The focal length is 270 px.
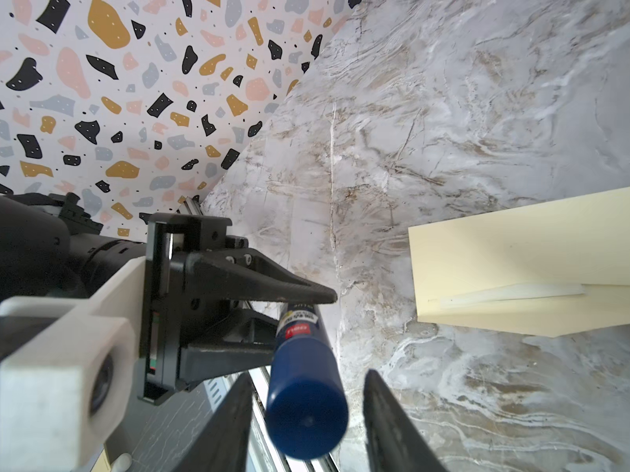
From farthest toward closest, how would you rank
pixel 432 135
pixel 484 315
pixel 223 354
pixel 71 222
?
1. pixel 432 135
2. pixel 484 315
3. pixel 71 222
4. pixel 223 354

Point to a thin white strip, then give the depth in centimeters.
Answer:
(509, 294), 28.9 centimeters

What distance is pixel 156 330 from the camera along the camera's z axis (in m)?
0.14

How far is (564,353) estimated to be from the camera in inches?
10.00

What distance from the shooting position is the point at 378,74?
0.50m

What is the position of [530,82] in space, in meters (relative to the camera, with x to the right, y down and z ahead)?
(0.284, -0.190, 0.356)

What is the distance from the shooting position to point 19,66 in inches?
16.64

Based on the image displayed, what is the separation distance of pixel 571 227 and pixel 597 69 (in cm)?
19.4

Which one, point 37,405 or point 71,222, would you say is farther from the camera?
point 71,222

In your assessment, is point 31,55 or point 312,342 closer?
point 312,342

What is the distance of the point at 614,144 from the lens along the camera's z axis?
29.0 cm

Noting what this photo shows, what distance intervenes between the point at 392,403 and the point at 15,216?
0.631 feet

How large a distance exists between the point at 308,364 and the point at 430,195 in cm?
34.2

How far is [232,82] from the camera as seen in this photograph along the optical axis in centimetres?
61.2

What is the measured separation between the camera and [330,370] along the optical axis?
83 mm

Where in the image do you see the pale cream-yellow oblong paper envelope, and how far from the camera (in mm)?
(541,253), 287 mm

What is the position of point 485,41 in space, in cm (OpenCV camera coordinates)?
(26.1, -27.9, 41.1)

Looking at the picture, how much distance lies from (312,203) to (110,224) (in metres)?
0.51

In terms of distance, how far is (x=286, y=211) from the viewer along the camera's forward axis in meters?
0.50
